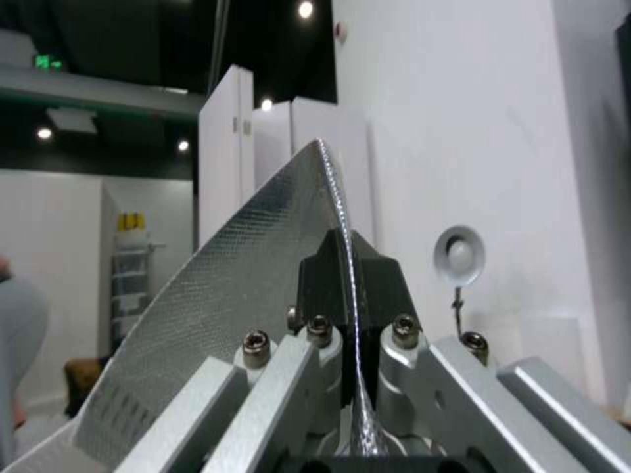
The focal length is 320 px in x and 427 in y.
> Can you tell me which is farther away, pixel 192,109 or pixel 112,334? Tell me briefly.
Pixel 192,109 is further away.
> Distance between pixel 112,334 and pixel 520,118 please
(Unit: feet) Tell me briefly.
Roughly 11.5 feet in a straight line.
> In this picture, how far from the camera is pixel 86,285 (feet)? Tell me briefly.
9.0 feet from the camera.
